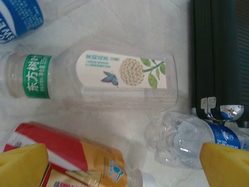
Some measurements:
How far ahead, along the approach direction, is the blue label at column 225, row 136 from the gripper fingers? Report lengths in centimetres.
About 5.6 centimetres
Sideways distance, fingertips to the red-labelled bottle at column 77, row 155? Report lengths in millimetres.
34 millimetres to the left
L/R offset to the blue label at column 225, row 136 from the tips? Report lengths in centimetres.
10.9 centimetres to the right
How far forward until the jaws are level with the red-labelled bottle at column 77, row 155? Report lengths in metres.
About 0.013 metres
